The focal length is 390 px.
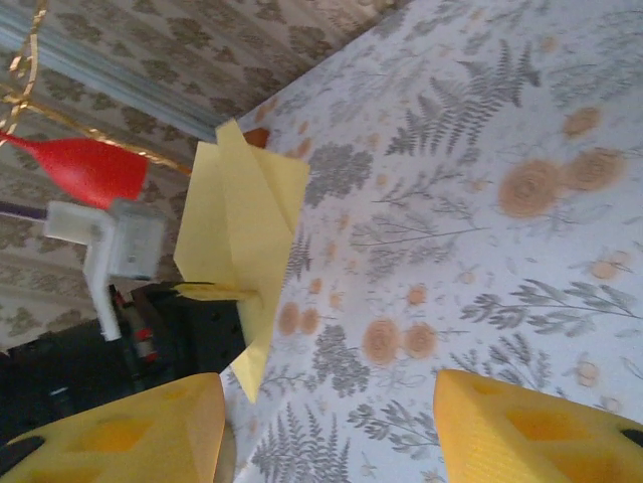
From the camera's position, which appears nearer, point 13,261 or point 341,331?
point 341,331

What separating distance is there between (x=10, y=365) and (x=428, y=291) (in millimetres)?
279

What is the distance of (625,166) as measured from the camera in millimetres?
242

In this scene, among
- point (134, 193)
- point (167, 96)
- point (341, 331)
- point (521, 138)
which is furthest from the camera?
point (167, 96)

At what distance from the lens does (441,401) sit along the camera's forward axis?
0.09 meters

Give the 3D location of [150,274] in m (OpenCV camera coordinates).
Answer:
(-0.099, 0.019, 0.222)

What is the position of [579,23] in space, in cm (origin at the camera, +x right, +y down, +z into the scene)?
(19.2, -16.3, 29.2)

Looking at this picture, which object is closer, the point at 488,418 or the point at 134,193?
the point at 488,418

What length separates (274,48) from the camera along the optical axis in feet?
2.04

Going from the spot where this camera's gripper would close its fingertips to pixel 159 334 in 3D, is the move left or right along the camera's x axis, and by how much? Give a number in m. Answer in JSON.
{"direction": "left", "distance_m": 0.091}

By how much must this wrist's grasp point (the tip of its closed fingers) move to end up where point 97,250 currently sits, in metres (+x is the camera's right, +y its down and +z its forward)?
(-0.122, -0.031, 0.114)

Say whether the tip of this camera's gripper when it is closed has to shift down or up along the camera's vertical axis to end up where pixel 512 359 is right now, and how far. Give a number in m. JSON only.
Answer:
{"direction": "down", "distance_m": 0.043}

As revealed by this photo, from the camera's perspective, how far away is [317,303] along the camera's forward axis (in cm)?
43.1

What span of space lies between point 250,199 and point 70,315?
0.59 metres

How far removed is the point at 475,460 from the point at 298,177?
0.773 ft

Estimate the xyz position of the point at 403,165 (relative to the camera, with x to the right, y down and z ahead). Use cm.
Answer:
(7.9, -7.5, 39.2)

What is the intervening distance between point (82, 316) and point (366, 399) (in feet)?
1.91

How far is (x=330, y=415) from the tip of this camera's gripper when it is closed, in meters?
0.30

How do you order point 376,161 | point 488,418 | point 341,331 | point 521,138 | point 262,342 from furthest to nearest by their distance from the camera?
point 376,161 → point 341,331 → point 521,138 → point 262,342 → point 488,418

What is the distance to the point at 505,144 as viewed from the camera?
0.31 meters

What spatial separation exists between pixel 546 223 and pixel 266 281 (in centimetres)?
19.9

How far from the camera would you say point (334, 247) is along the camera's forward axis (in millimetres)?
438

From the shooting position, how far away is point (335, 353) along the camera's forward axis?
0.39 meters

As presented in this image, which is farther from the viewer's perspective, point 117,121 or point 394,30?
point 117,121

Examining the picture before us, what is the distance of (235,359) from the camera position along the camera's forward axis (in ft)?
0.91

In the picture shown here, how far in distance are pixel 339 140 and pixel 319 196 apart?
0.247ft

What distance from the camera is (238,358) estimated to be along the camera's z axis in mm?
274
